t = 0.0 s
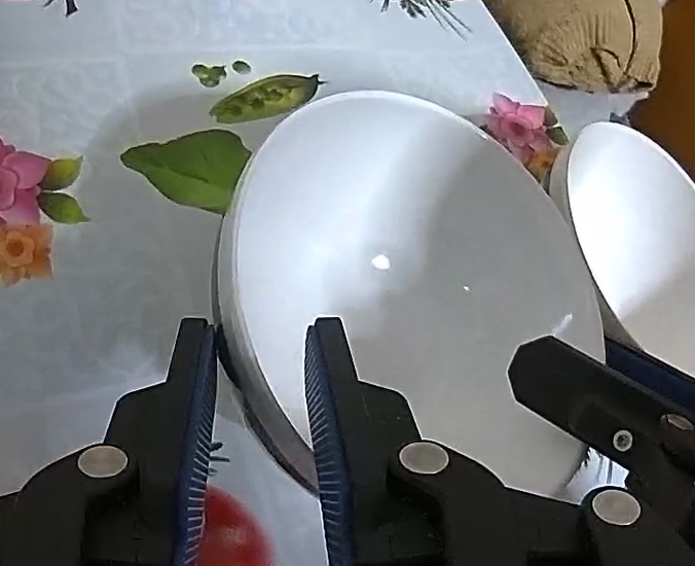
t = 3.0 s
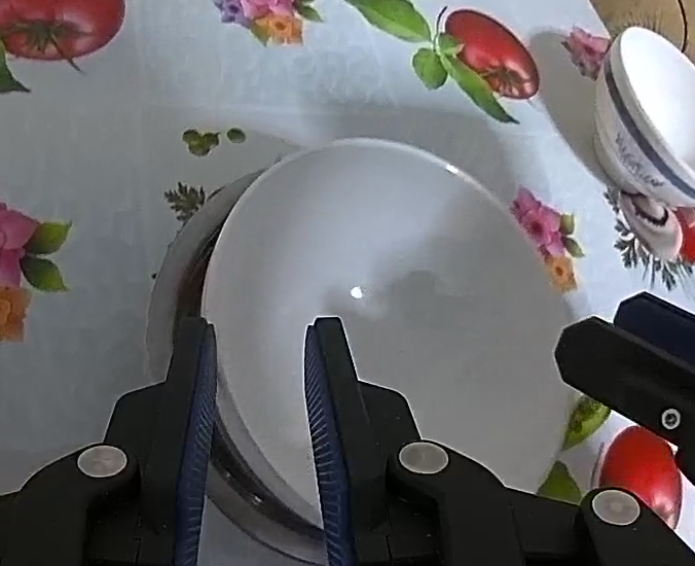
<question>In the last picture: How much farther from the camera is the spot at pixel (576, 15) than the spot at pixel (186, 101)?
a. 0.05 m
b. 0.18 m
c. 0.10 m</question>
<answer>b</answer>
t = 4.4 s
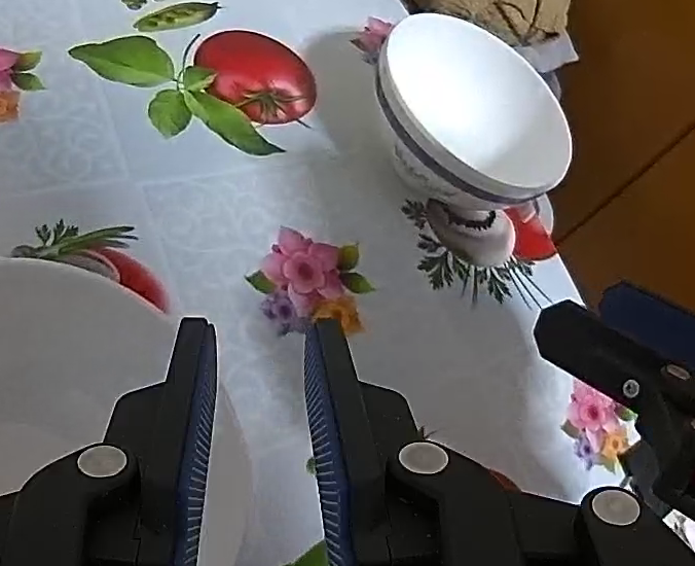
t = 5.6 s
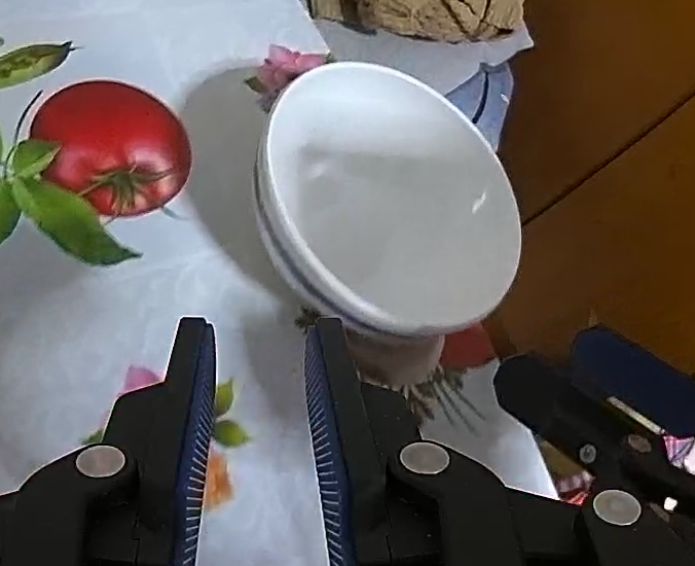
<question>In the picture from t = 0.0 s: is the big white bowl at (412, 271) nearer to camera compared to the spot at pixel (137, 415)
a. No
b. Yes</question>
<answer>a</answer>
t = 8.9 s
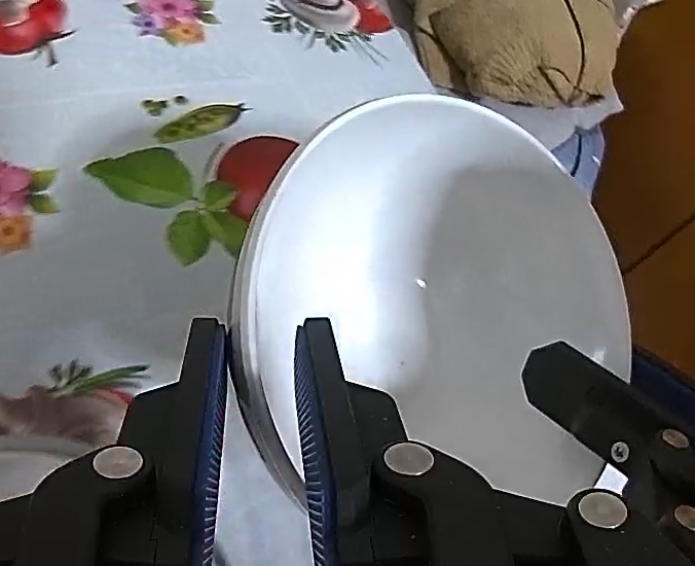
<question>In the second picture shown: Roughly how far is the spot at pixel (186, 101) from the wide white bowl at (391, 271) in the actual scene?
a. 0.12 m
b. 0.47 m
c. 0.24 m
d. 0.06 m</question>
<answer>a</answer>
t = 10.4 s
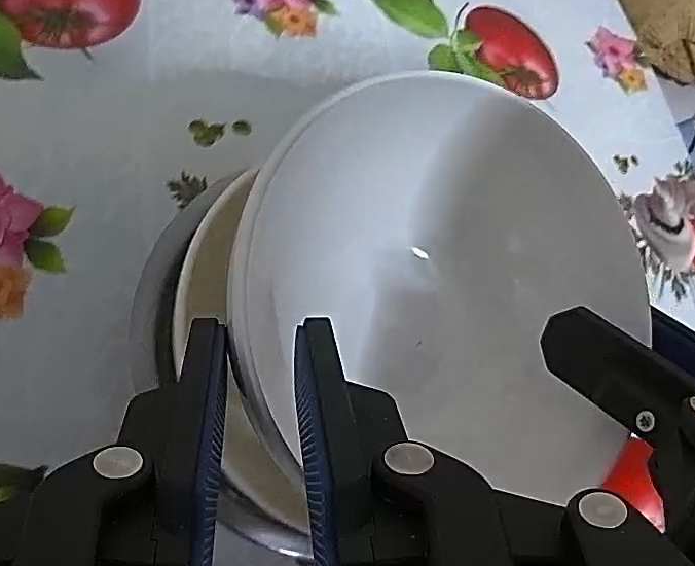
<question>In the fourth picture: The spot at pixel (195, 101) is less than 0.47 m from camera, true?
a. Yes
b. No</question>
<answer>a</answer>
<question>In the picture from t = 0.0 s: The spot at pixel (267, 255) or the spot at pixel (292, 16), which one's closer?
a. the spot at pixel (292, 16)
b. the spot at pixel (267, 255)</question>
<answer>b</answer>
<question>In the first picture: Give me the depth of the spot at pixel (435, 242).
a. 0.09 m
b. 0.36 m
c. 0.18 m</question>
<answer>c</answer>
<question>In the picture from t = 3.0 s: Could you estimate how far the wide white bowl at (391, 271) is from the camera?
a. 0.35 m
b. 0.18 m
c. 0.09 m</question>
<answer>b</answer>
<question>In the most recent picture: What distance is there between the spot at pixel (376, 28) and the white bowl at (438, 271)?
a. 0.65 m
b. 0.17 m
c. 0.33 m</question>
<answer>b</answer>
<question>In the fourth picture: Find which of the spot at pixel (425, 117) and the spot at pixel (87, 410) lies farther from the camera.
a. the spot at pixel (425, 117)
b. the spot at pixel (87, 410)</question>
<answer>a</answer>
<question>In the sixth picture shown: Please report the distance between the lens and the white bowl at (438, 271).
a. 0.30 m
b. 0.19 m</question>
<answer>b</answer>
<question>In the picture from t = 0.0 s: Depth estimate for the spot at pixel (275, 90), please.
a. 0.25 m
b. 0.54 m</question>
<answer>a</answer>
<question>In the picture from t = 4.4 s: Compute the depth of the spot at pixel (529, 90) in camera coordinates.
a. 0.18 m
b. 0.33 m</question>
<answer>b</answer>
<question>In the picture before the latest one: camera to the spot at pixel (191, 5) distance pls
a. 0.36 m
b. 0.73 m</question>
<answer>a</answer>
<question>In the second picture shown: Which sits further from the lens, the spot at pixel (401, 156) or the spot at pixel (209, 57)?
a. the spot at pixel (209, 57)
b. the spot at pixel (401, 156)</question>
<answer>a</answer>
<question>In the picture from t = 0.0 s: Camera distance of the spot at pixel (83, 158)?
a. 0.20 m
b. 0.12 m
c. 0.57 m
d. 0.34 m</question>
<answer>a</answer>
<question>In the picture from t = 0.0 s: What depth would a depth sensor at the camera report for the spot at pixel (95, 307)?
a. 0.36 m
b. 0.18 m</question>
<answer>b</answer>
